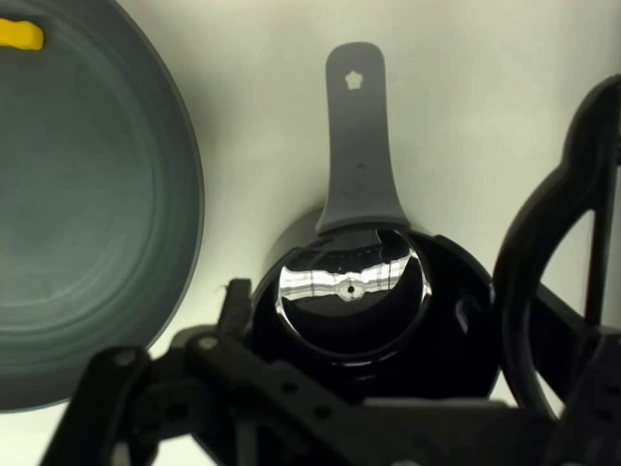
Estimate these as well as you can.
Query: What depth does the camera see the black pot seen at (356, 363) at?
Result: approx. 29.1 centimetres
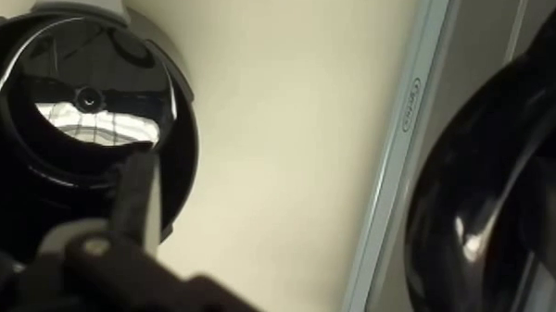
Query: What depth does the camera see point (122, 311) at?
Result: approx. 9.9 centimetres
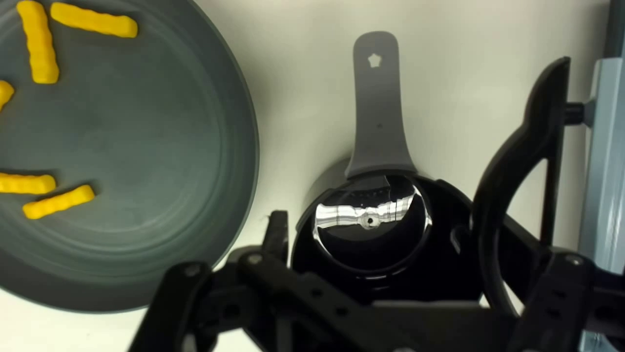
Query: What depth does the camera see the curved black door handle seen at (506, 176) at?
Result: approx. 14.5 centimetres
